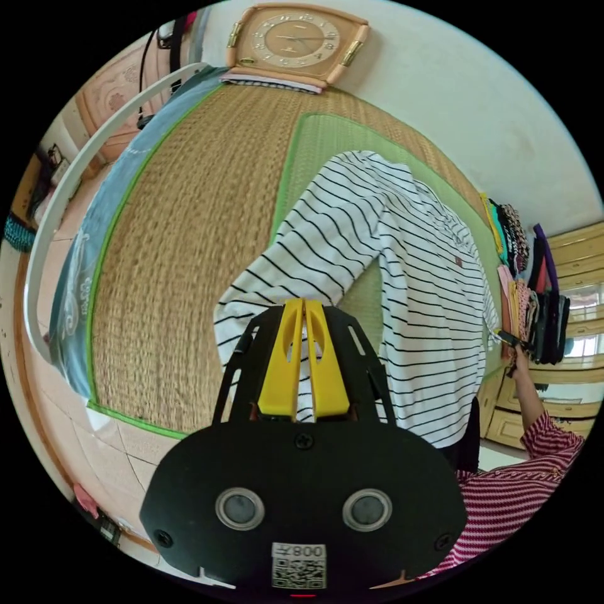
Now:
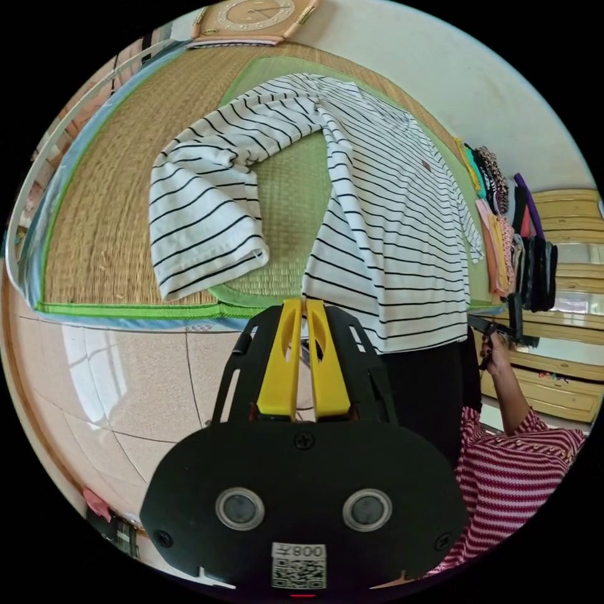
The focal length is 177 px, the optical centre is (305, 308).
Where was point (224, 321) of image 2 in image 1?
hidden
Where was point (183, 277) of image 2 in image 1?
hidden
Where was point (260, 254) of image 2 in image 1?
hidden
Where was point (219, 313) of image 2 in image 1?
hidden
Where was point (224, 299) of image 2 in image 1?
hidden
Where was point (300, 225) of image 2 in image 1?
hidden
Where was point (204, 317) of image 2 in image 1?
hidden
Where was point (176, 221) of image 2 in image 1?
hidden
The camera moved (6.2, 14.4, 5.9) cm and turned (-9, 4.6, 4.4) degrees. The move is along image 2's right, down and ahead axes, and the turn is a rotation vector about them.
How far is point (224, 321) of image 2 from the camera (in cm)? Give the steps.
In image 1: hidden, so can't triangulate
Estimated depth ≈ 17.2 cm
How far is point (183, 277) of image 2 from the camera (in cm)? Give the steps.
In image 1: hidden, so can't triangulate
Estimated depth ≈ 13.9 cm
